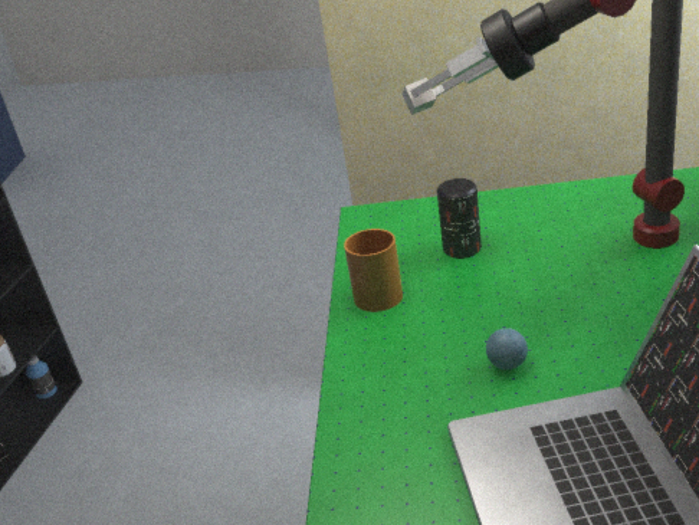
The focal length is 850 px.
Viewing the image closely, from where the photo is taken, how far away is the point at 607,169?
189.9 centimetres

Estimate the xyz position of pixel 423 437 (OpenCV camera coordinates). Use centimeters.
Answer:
(9.5, 22.4, 107.9)

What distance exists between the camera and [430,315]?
1302 millimetres

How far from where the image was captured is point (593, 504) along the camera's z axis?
3.061 feet

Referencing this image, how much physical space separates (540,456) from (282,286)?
187.9cm

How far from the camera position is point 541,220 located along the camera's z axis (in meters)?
1.49

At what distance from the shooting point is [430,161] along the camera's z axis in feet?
6.26

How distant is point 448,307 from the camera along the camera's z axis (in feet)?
4.31

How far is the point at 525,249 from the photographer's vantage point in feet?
4.66

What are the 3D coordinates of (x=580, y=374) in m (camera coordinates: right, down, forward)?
(0.311, 0.151, 1.136)

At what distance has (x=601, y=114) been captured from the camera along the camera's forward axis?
6.010 ft

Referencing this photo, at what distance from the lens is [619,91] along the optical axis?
180.3cm

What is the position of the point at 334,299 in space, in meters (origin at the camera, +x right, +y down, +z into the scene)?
(-0.024, 0.061, 1.379)

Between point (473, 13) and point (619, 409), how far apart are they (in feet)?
3.18
